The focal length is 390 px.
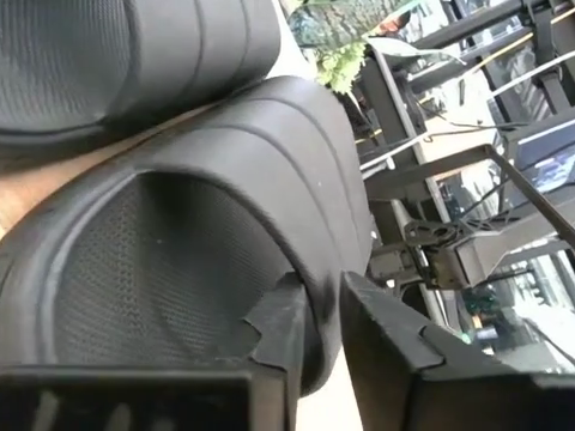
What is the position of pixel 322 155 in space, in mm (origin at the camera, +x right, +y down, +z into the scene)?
(13, -22, 144)

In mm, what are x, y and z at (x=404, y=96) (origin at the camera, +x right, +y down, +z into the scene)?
(295, -302, 996)

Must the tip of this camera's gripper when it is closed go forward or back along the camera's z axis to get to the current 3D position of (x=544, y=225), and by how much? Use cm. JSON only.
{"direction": "forward", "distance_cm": 39.3}

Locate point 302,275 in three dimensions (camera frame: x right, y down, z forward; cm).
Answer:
(0.4, 1.6, 10.1)

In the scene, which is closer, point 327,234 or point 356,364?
point 356,364

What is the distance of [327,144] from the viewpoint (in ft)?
0.505

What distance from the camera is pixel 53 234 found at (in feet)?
0.288

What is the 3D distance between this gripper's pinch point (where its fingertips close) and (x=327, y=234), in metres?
0.020

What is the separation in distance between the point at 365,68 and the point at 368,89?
5.9cm

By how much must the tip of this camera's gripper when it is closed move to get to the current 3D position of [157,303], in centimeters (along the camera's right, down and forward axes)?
(-4.6, 0.7, 0.7)

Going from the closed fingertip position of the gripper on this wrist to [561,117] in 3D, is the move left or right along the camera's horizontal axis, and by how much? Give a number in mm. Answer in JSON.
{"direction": "right", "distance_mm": 473}

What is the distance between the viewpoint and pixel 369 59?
99.2cm

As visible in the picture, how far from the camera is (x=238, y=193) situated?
9.7cm

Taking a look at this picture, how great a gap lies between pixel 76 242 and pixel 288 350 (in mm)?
60

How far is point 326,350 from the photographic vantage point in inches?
4.19

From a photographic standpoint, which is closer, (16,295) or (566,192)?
(16,295)

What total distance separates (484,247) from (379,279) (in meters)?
0.138

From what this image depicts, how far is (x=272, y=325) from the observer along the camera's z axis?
71 mm

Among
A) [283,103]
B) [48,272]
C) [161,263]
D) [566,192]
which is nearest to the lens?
[48,272]

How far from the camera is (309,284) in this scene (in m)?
0.102

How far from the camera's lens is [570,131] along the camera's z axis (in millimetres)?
702

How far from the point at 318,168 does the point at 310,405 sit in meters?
0.238

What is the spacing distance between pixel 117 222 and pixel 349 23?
320 mm

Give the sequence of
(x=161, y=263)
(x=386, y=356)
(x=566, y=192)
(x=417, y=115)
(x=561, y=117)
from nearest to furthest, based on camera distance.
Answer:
(x=386, y=356)
(x=161, y=263)
(x=566, y=192)
(x=561, y=117)
(x=417, y=115)

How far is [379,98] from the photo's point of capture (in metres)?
0.953

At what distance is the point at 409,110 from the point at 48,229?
3.250 ft

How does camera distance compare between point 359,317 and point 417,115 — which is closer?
point 359,317
